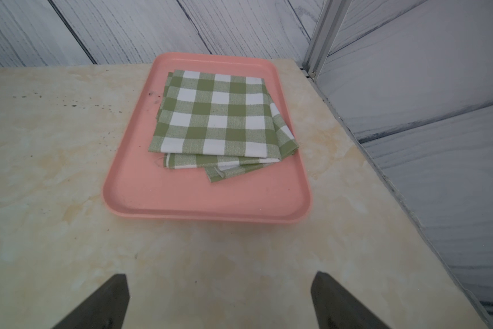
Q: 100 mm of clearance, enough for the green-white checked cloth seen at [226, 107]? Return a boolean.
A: False
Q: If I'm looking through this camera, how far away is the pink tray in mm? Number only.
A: 208
